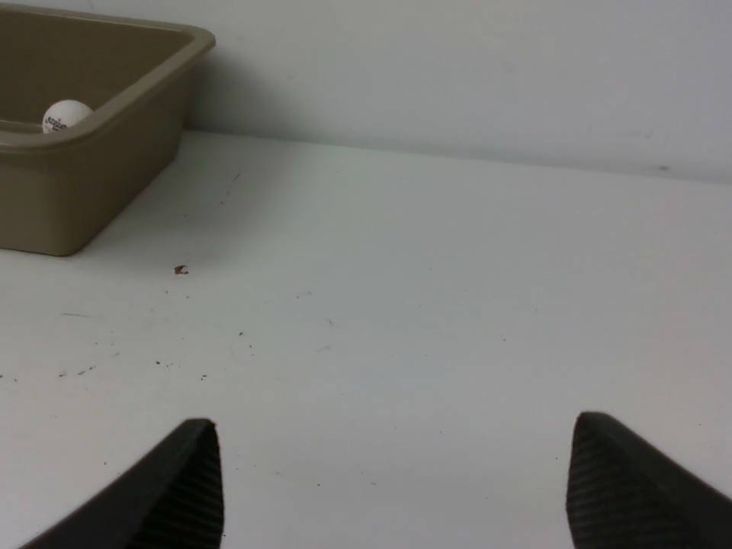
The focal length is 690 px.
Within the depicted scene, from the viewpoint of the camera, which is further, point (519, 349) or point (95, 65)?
point (95, 65)

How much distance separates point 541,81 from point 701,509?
1.663 feet

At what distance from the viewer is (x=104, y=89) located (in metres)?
0.560

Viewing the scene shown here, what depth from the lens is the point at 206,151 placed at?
1.860ft

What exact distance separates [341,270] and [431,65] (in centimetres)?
21.3

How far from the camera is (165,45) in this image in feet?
1.738

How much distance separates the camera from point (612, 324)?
39.7 centimetres

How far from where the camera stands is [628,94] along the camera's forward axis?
1.787 ft

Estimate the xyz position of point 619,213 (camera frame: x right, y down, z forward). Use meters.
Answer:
(0.186, -0.044, 0.506)

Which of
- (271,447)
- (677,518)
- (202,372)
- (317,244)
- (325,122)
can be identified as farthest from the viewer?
(325,122)

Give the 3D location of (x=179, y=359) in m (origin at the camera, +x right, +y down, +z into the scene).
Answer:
(-0.096, 0.044, 0.356)

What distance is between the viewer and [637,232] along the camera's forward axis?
48.6 cm

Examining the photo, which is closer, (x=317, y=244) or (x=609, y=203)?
(x=317, y=244)

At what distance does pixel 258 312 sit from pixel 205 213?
123 millimetres

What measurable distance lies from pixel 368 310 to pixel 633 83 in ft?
0.991

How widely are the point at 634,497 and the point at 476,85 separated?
1.640ft

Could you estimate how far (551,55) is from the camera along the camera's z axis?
53.4 centimetres

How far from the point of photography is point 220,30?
1.823 feet

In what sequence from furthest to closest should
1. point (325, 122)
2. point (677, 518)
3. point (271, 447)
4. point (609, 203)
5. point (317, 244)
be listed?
point (325, 122), point (609, 203), point (317, 244), point (271, 447), point (677, 518)

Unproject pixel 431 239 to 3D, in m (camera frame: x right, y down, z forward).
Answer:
(0.044, -0.023, 0.465)

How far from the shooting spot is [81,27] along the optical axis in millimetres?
533

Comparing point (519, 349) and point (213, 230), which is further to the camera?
point (213, 230)

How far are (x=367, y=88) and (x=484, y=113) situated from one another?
9.8 centimetres
